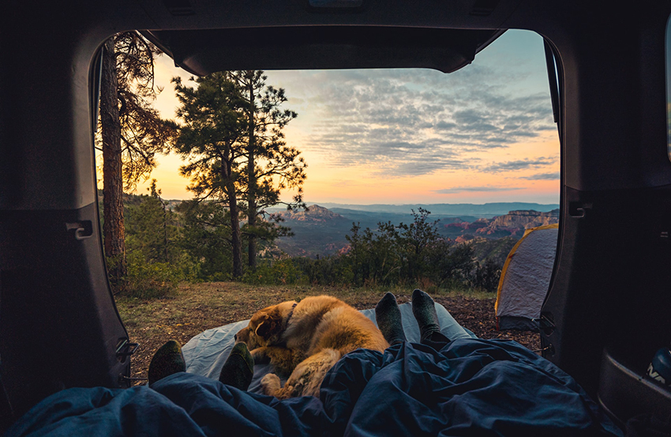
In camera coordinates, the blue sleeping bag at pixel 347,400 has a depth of 73.3 cm.
